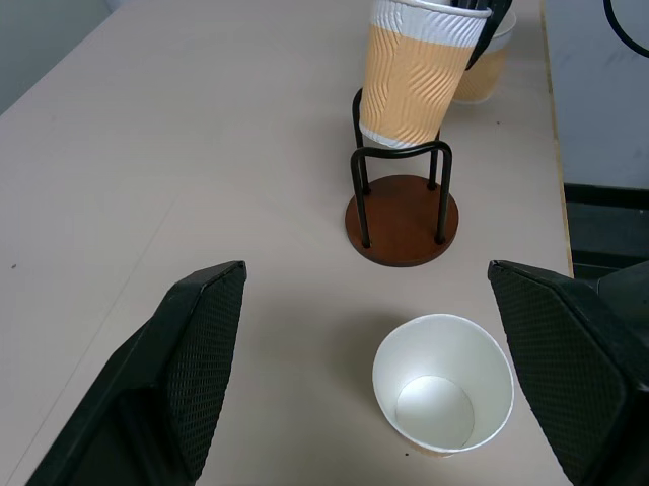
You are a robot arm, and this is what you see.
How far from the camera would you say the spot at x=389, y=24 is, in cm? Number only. 23.4
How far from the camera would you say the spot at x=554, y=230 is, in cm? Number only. 34.3
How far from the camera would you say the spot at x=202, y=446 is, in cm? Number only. 7.3
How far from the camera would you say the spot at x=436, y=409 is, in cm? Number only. 27.4
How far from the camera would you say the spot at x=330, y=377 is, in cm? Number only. 29.6
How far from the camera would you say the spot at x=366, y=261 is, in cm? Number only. 35.3
